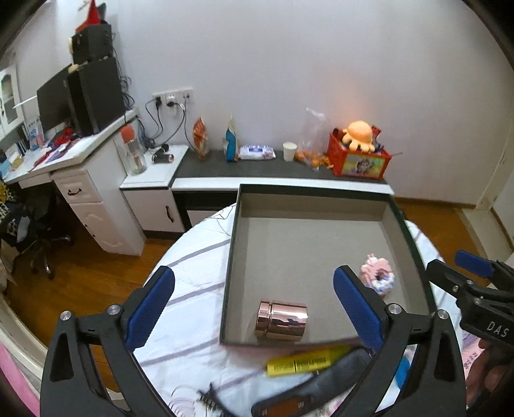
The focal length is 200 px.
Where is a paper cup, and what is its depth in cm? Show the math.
Location: (290, 151)
Opposite edges: (290, 141), (290, 161)
Size in pixels = 161 - 141 = 20 px
Actual size ≈ 11.0 cm
Depth = focal length × actual size / size in pixels = 200 × 11.0 / 20 = 110.0 cm
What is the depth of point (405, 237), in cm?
25.4
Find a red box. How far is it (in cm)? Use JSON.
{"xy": [358, 159], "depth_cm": 90.2}
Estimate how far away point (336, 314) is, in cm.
22.0
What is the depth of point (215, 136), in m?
1.08
